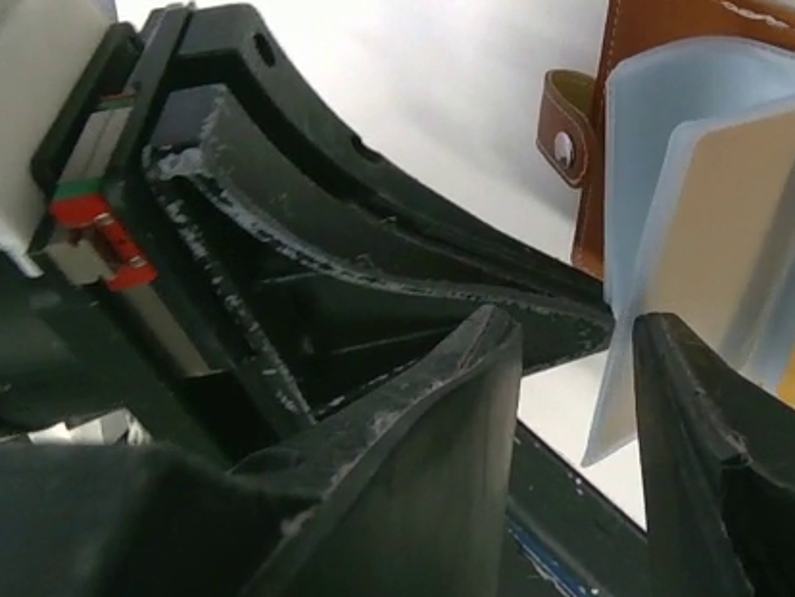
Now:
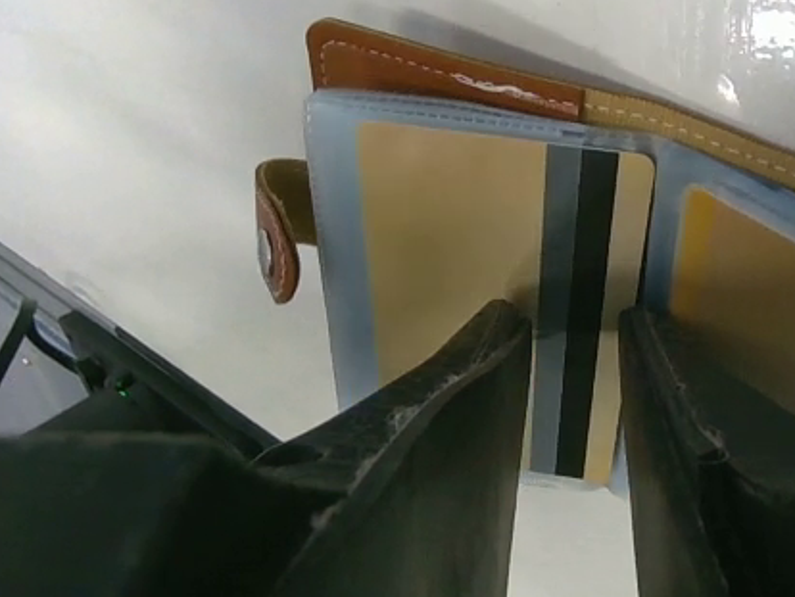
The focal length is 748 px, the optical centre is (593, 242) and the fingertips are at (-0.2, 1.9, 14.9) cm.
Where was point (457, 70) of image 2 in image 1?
out of view
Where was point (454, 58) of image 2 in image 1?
out of view
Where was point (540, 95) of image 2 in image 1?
[790, 24]
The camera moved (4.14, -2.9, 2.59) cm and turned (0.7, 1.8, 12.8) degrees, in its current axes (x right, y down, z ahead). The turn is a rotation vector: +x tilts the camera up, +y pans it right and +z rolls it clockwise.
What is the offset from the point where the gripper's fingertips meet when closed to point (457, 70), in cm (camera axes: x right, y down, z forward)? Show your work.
In image 1: out of view, so can't triangulate
Depth ≈ 13.6 cm
Right of the camera = (x - centre x) · depth / focal length = (457 - 593) · 13.6 / 748 = -2.5 cm
Down from the camera = (y - centre y) · depth / focal length = (70 - 242) · 13.6 / 748 = -3.1 cm
Offset = (right, down, depth) - fingertips = (-2.5, -3.1, 13.6) - (-0.2, 1.9, 14.9) = (-2.3, -5.0, -1.3) cm
Would the fingertips close on that exact spot? no
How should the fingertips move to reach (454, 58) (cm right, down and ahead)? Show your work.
In image 1: out of view, so can't triangulate
Depth ≈ 13.6 cm
Right of the camera = (x - centre x) · depth / focal length = (454 - 593) · 13.6 / 748 = -2.5 cm
Down from the camera = (y - centre y) · depth / focal length = (58 - 242) · 13.6 / 748 = -3.3 cm
Offset = (right, down, depth) - fingertips = (-2.5, -3.3, 13.6) - (-0.2, 1.9, 14.9) = (-2.3, -5.2, -1.3) cm
Would the fingertips close on that exact spot? no
